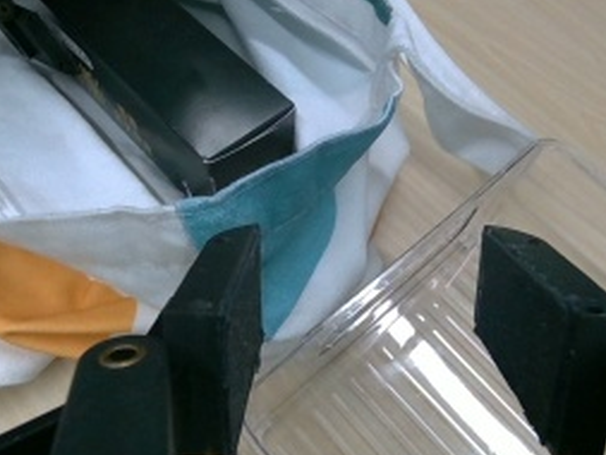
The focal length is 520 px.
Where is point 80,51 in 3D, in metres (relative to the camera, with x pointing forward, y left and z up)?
(0.241, 0.101, 0.080)

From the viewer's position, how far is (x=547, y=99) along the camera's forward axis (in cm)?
31.7

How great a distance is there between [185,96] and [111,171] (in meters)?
0.048

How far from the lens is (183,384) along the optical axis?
74 millimetres

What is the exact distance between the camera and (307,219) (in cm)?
18.8

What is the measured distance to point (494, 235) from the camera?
93mm

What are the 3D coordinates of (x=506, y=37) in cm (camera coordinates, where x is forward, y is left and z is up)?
(34.3, -13.7, 12.8)

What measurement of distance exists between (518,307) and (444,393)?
0.504ft

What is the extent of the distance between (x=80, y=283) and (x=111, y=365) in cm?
16.8

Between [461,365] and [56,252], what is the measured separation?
0.170 m

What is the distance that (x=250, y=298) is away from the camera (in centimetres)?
9.1

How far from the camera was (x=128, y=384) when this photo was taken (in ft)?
0.207

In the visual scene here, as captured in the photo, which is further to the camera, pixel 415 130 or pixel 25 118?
pixel 415 130

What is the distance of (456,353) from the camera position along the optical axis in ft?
0.763

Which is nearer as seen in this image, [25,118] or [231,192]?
[231,192]

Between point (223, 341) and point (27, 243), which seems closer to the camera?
point (223, 341)

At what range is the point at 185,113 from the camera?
8.51 inches

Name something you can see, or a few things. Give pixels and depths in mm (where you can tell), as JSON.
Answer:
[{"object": "bag", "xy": [56, 233], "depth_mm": 166}, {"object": "box", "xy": [178, 77], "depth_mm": 225}, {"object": "clear plastic tray", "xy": [561, 219]}]
